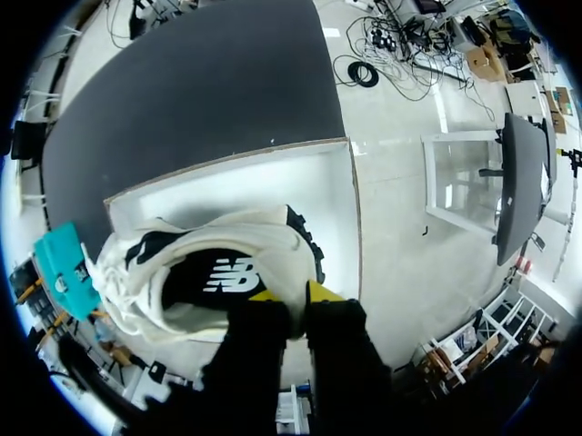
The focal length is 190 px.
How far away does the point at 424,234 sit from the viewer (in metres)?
1.251

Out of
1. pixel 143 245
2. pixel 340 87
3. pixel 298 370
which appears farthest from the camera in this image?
pixel 298 370

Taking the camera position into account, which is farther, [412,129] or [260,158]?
[412,129]

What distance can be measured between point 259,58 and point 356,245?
1.118ft

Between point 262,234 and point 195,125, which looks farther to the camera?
point 195,125

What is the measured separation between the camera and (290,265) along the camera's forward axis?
4.24 inches

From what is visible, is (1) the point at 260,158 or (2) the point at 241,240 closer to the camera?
(2) the point at 241,240

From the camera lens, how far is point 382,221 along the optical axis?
46.81 inches

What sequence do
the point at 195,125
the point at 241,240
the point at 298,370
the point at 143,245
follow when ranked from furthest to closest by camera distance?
the point at 298,370, the point at 195,125, the point at 143,245, the point at 241,240

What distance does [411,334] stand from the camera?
1620mm

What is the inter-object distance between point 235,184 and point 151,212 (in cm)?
18.9

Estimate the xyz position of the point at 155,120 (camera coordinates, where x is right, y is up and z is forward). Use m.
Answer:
(-0.261, 0.176, 0.257)

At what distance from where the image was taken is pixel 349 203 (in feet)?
0.788

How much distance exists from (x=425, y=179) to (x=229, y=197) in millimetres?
1354

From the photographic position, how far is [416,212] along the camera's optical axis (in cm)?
119.5

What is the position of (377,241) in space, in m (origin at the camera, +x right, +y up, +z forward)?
(0.569, -0.186, 1.224)

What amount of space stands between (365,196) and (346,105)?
0.573 meters

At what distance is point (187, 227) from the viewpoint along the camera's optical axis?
12.16 inches

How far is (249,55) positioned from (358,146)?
3.090 ft

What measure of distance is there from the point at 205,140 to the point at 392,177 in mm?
1151

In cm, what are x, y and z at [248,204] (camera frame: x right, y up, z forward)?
(-7.6, 1.5, 30.8)

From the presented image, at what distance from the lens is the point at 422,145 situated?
1.070 metres

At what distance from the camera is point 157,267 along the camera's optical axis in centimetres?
10.6
